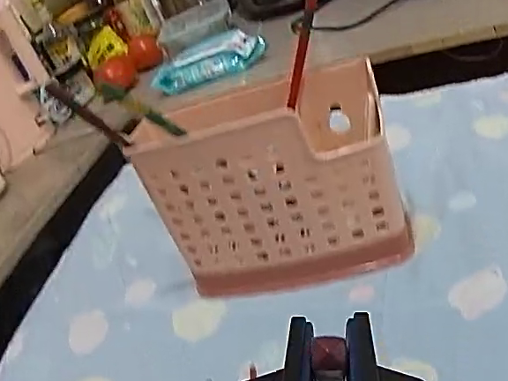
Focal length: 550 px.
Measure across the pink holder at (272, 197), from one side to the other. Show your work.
True span ≈ 16.1 cm
Edge pixels: (243, 88), (293, 287)
Apparent span = sqrt((293 - 243)^2 + (287 - 88)^2) = 205 px
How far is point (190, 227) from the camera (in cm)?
41.4
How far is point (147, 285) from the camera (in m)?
0.483
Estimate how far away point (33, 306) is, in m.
0.522
